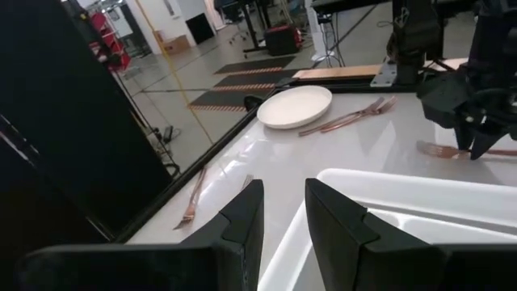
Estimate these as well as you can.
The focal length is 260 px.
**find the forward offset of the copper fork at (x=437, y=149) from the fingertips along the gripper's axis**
12.5 inches

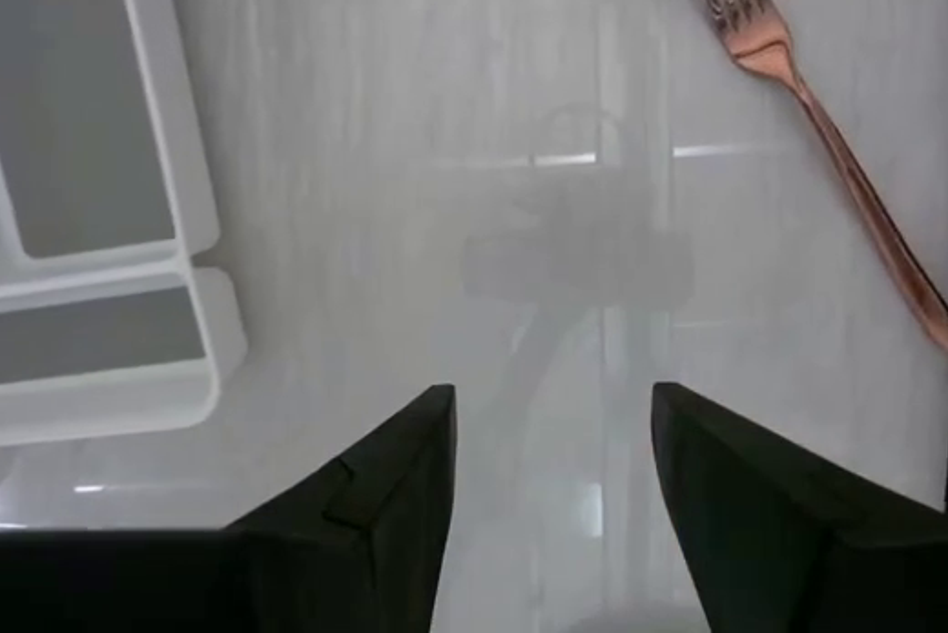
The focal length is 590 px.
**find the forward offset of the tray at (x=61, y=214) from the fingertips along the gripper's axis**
6.8 inches

